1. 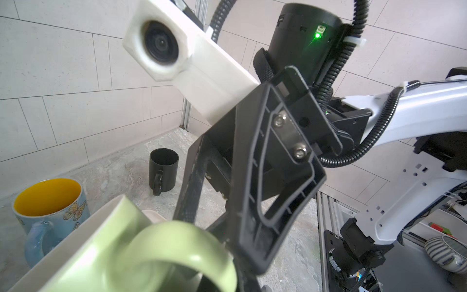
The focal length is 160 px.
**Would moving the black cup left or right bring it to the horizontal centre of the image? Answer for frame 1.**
right

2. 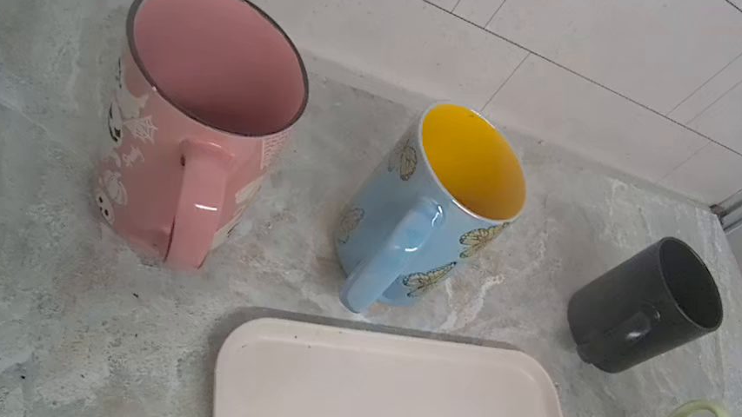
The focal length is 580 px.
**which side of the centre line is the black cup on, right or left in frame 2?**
right

